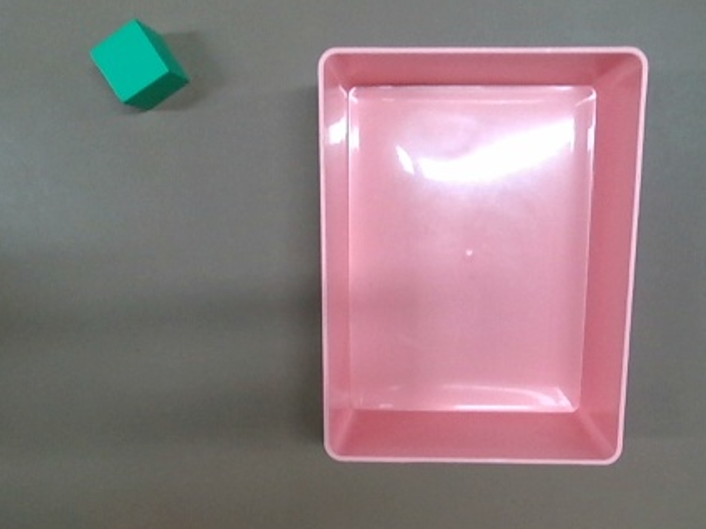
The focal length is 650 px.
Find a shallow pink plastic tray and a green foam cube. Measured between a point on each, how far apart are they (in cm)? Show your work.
Shallow pink plastic tray: at (483, 166), depth ~ 57.7 cm
Green foam cube: at (134, 57), depth ~ 52.3 cm
Offset in the image plane ~ 30.1 cm
Depth offset = 57.7 - 52.3 = 5.4 cm
Total distance = sqrt(offset in the image plane**2 + depth offset**2) = sqrt(30.1**2 + 5.4**2) = 30.6 cm
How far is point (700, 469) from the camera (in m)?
0.63
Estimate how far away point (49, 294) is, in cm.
61.7
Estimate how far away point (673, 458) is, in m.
0.62
